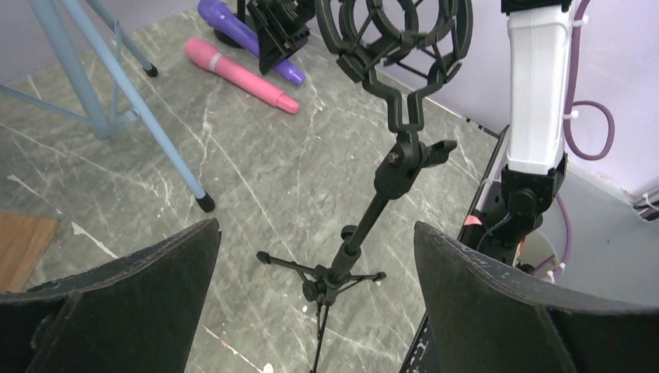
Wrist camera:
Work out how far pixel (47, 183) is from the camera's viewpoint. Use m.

Around 0.436 m.

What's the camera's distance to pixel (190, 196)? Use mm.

It's 469 mm away.

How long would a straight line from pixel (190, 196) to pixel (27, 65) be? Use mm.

Estimated: 357 mm.

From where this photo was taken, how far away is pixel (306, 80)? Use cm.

Depth: 66.7 cm.

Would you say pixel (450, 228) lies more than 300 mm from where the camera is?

yes

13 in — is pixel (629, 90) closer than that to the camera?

no

